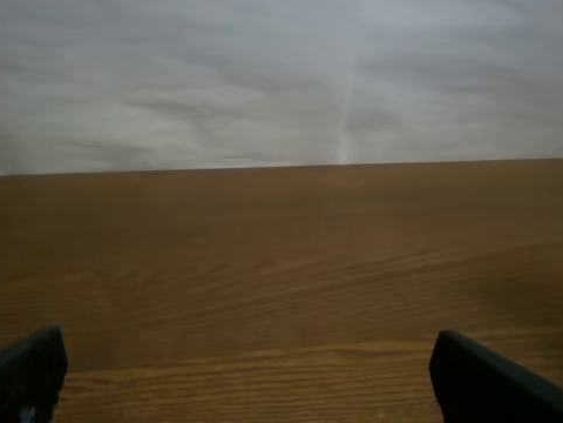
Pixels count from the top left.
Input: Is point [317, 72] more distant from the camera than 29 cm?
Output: Yes.
